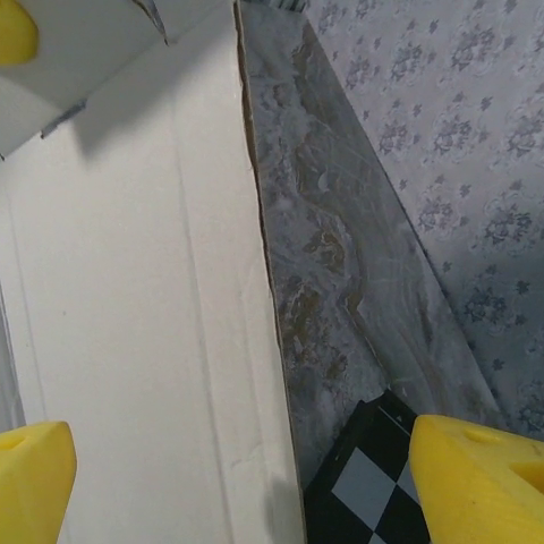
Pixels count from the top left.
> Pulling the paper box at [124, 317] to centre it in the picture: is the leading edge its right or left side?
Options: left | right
right
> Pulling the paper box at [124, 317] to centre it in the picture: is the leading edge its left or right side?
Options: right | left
right
